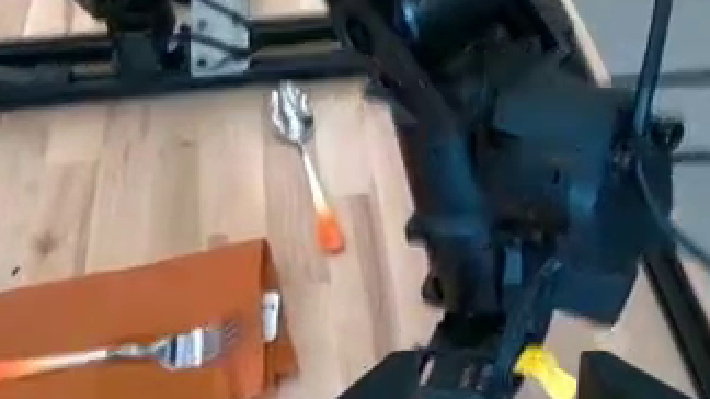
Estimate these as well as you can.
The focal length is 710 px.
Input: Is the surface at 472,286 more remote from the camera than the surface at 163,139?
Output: no
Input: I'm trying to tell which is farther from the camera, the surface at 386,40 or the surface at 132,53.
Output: the surface at 132,53
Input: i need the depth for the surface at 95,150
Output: 616mm
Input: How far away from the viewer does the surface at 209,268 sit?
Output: 501mm
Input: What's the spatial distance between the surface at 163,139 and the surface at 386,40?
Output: 367mm
